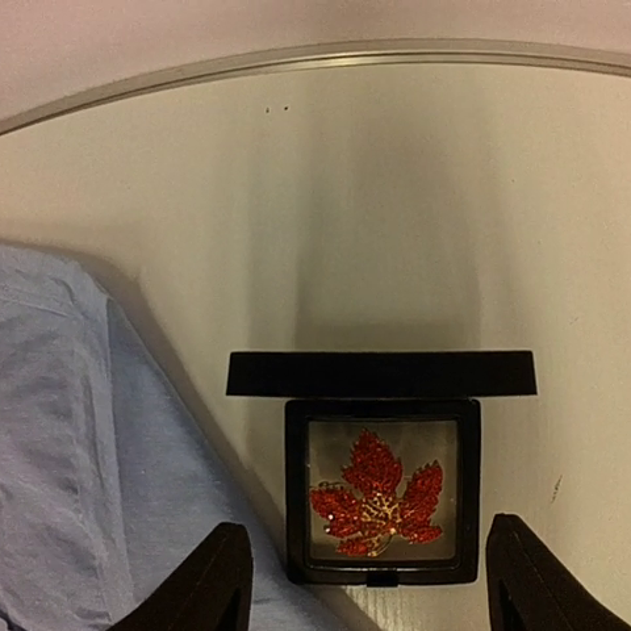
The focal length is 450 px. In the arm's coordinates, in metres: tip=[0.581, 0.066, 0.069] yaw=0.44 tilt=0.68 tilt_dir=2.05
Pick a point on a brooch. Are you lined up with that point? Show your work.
Brooch: pixel (377, 497)
Where the gripper would land if lowered vertically: (371, 500)
Gap right in the picture ≈ 0.003 m
Gap up in the picture ≈ 0.001 m
Picture right, in the arm's axes = (cos(yaw), sin(yaw)) = (cos(0.44), sin(0.44)) = (0.905, 0.426)
Picture up, in the arm's axes = (-sin(yaw), cos(yaw)) = (-0.426, 0.905)
Move = gap right × picture right + gap up × picture up = 0.003 × (0.905, 0.426) + 0.001 × (-0.426, 0.905) = (0.002, 0.002) m
Target = tip + move = (0.581, 0.066) + (0.002, 0.002) = (0.583, 0.068) m
Distance to move = √(0.002² + 0.002²) = 0.003 m
Lined up (within 0.02 m)? 0.003 < 0.02, so yes
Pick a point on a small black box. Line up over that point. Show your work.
Small black box: pixel (296, 489)
Where the gripper would land if lowered vertically: (371, 500)
Gap right in the picture ≈ -0.027 m
Gap up in the picture ≈ 0.003 m
Picture right, in the arm's axes = (cos(yaw), sin(yaw)) = (cos(0.44), sin(0.44)) = (0.905, 0.426)
Picture up, in the arm's axes = (-sin(yaw), cos(yaw)) = (-0.426, 0.905)
Move = gap right × picture right + gap up × picture up = -0.027 × (0.905, 0.426) + 0.003 × (-0.426, 0.905) = (-0.026, -0.009) m
Target = tip + move = (0.581, 0.066) + (-0.026, -0.009) = (0.555, 0.057) m
Distance to move = √((-0.026)² + (-0.009)²) = 0.028 m
Lined up before the move (within 0.02 m)? 0.028 ≥ 0.02, so no
